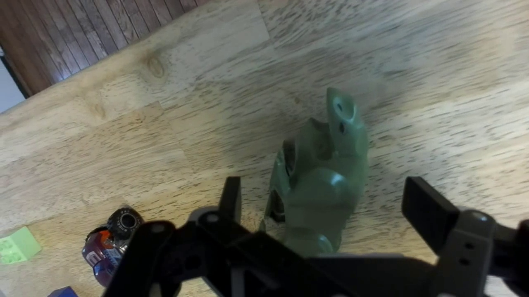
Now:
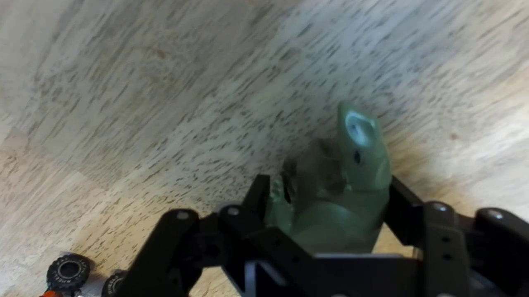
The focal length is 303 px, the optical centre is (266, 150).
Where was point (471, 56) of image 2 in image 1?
[512, 192]
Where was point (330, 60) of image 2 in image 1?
[413, 153]
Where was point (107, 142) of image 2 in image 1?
[219, 139]
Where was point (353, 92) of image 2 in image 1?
hidden
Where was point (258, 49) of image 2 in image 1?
[367, 126]
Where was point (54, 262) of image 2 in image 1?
[119, 210]
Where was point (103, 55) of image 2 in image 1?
[256, 84]
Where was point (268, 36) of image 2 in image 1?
[379, 121]
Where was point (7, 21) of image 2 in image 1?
[204, 36]
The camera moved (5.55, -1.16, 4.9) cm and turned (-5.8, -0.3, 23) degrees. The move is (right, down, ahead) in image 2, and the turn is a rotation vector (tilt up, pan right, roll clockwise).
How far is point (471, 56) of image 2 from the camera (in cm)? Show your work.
Match in image 1: (512, 192)
Lens distortion: small
With the camera's turn undone = (512, 192) rotated by (5.8, 0.3, -23) degrees = (507, 61)
Shift in x = 507 - 471 = 36 px
Pixels from centre = 507 - 266 = 241 px
Depth = (focal length · move right - pixels from centre · move ahead) / shift = (303 · 5.55 - 241 · 4.9) / 36 = (1681.65 - 1180.9) / 36 = 500.75 / 36 = 13.9 cm
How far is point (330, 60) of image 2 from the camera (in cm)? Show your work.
Match in image 1: (413, 153)
Lens distortion: small
With the camera's turn undone = (413, 153) rotated by (5.8, 0.3, -23) degrees = (400, 64)
Shift in x = 400 - 330 = 70 px
Pixels from centre = 400 - 266 = 134 px
Depth = (focal length · move right - pixels from centre · move ahead) / shift = (303 · 5.55 - 134 · 4.9) / 70 = (1681.65 - 656.6) / 70 = 1025.05 / 70 = 14.6 cm
